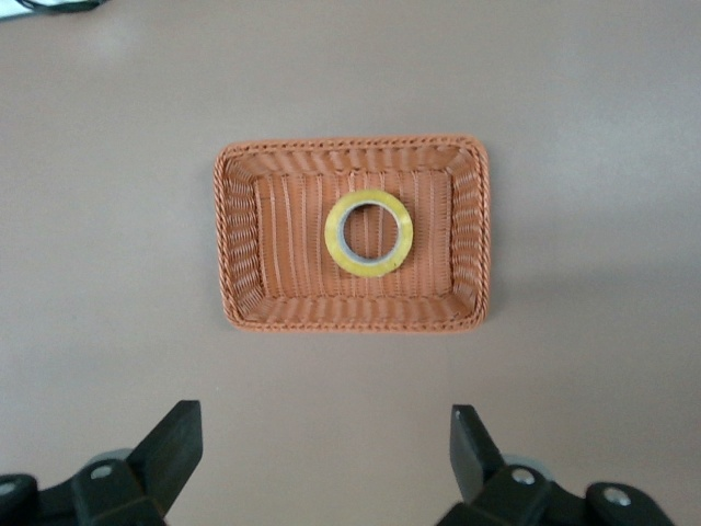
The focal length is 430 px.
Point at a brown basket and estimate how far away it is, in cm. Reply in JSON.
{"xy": [278, 189], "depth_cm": 59.8}
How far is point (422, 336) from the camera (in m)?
0.610
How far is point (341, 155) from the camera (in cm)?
54.5
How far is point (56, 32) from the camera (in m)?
0.605
